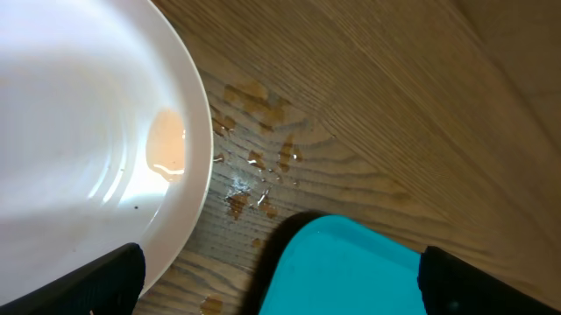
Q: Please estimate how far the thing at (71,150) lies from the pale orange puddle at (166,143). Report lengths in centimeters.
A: 4.6cm
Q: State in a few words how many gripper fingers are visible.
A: Two gripper fingers
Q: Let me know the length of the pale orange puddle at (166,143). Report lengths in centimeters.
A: 4.0cm
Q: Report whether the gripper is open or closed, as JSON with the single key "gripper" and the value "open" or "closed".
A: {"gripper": "open"}
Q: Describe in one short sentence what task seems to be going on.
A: A spill on a wooden table seems to be getting cleaned up.
